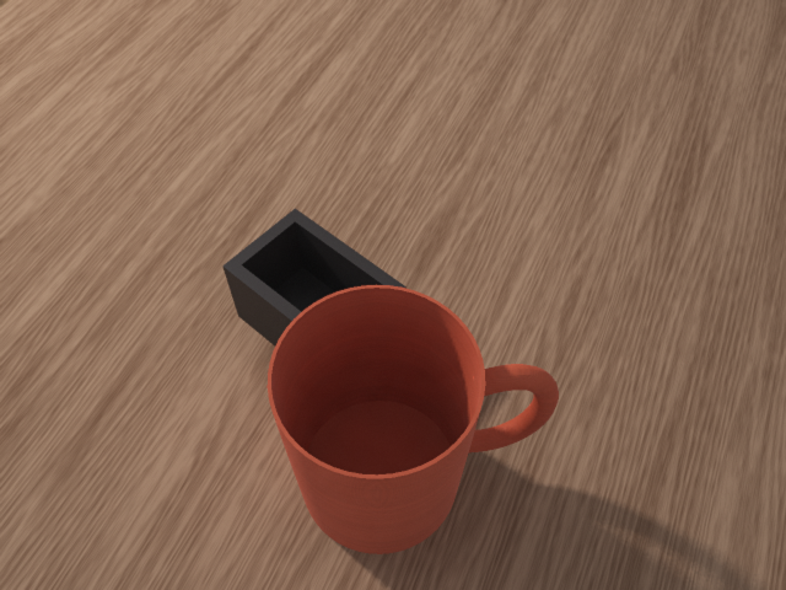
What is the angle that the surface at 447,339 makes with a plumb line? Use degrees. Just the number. 1
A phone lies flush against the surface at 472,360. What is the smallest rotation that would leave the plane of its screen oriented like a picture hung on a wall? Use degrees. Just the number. 2
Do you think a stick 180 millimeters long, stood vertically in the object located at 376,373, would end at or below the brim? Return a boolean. false
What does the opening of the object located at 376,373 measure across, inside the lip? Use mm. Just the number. 75
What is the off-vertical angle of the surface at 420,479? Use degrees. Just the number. 1
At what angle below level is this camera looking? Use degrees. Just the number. 55
